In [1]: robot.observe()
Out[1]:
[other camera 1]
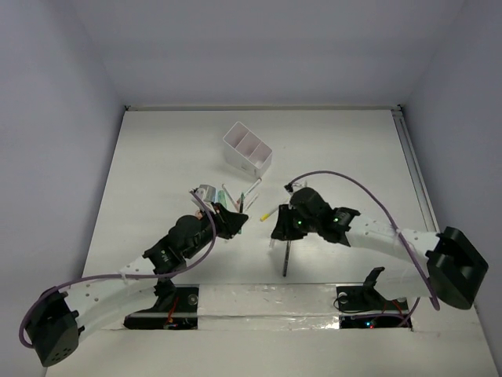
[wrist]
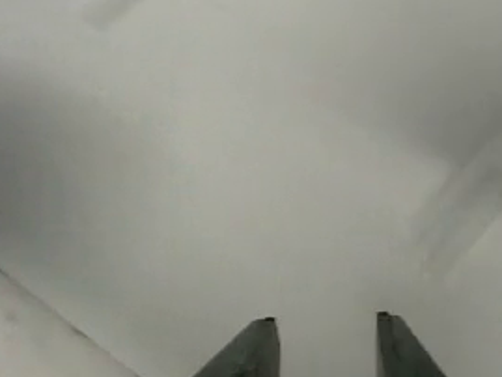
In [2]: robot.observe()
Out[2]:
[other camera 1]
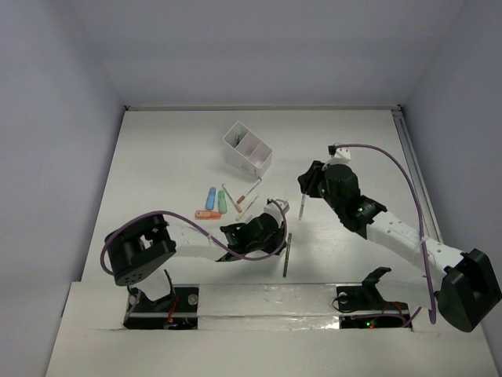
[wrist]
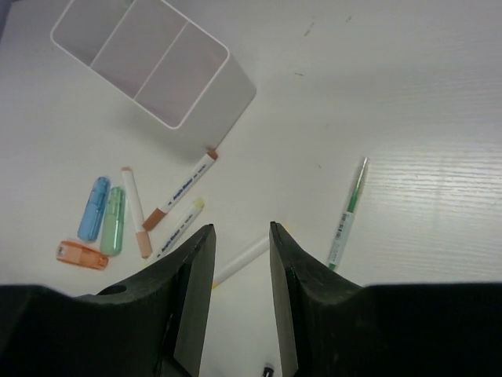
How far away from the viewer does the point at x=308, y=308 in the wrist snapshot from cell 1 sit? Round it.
10 inches
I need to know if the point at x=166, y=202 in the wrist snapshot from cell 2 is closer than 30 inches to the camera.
yes
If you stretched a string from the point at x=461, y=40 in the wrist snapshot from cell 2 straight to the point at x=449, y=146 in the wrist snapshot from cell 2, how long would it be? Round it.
4 inches
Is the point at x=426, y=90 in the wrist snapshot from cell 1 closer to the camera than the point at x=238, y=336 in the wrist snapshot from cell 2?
yes
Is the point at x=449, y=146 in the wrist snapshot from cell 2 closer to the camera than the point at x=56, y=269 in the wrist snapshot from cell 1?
yes
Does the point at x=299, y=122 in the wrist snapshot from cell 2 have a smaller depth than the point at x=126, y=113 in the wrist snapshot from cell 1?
no
